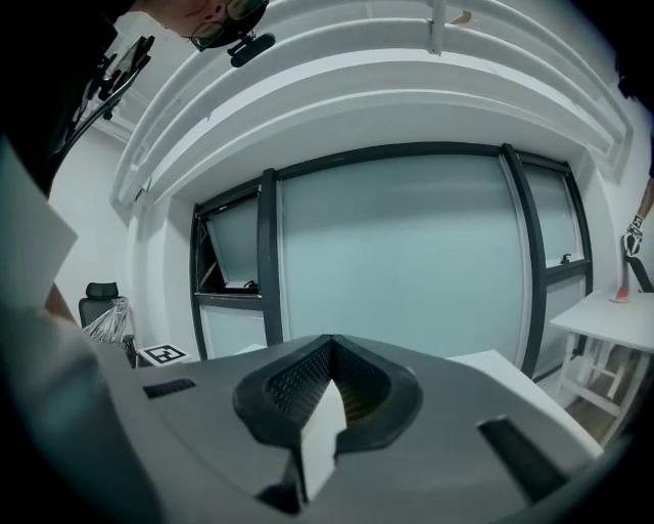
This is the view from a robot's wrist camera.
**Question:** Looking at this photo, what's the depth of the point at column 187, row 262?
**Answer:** 102.6 cm

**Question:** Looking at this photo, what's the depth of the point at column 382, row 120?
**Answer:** 56.5 cm

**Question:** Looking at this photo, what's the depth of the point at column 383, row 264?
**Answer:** 77.4 cm

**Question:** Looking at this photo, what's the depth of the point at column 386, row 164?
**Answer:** 79.7 cm

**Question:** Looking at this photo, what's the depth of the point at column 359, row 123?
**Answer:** 59.0 cm

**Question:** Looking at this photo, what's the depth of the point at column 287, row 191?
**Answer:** 94.8 cm

